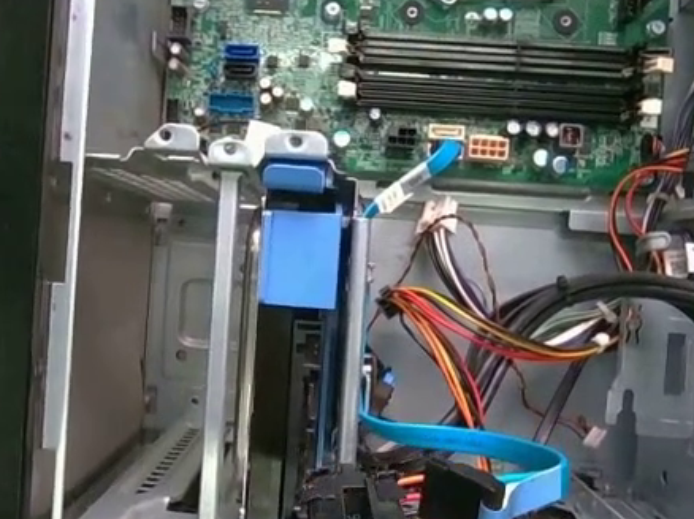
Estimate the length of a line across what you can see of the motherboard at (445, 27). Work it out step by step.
Actual size ≈ 24.6 cm
Edges: (171, 19), (666, 35)
Size in the image = √((666 - 171)² + (35 - 19)²) = 495 px
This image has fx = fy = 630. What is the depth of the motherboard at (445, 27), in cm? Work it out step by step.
Depth = focal length × actual size / size in the image = 630 × 24.6 / 495 = 31.3 cm
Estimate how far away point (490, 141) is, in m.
0.30
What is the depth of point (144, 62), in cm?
29.1
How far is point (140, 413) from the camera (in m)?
0.32
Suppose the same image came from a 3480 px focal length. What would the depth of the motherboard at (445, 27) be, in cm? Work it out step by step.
Depth = focal length × actual size / size in the image = 3480 × 24.6 / 495 = 172.9 cm
